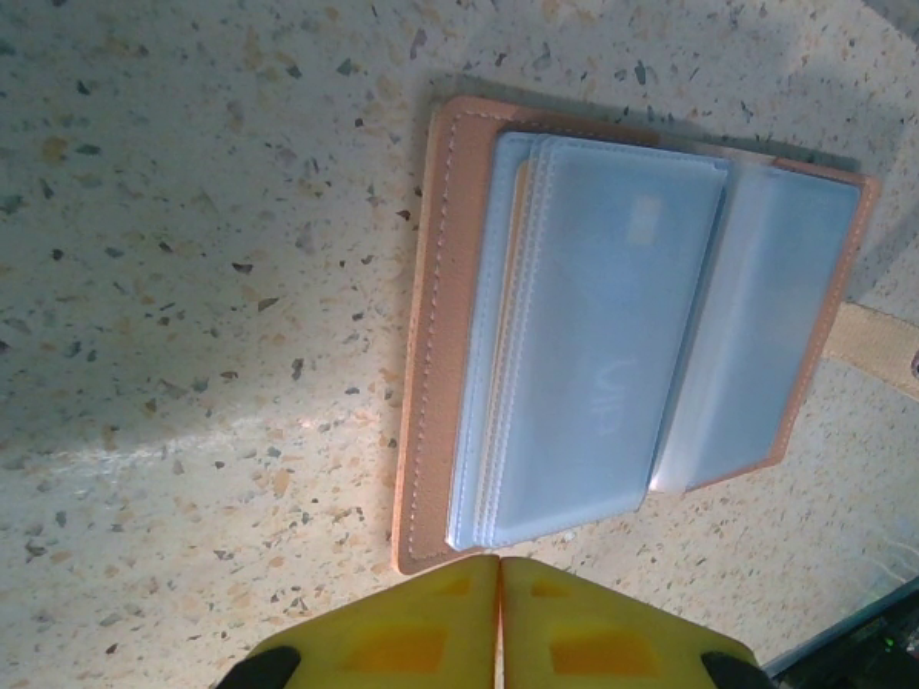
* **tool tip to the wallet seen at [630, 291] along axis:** 0.064 m
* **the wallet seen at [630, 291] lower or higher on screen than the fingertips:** higher
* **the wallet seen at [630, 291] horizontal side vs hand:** right
